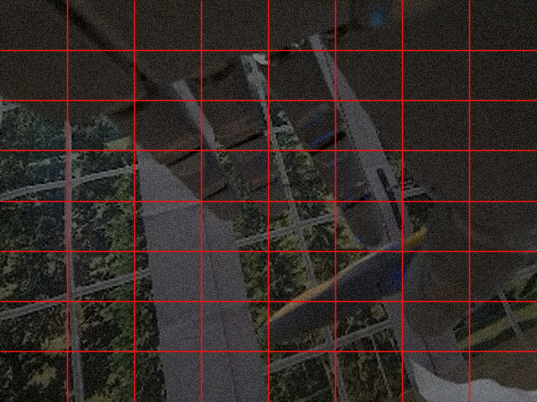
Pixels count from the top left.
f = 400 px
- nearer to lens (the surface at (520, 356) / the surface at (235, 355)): The surface at (520, 356).
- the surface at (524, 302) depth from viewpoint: 696 mm.
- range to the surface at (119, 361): 715 mm.
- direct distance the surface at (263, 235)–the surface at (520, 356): 445 mm.
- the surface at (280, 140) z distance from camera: 818 mm.
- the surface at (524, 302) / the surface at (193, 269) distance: 606 mm.
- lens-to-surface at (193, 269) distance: 747 mm.
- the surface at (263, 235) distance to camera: 757 mm.
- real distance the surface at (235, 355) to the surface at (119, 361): 185 mm.
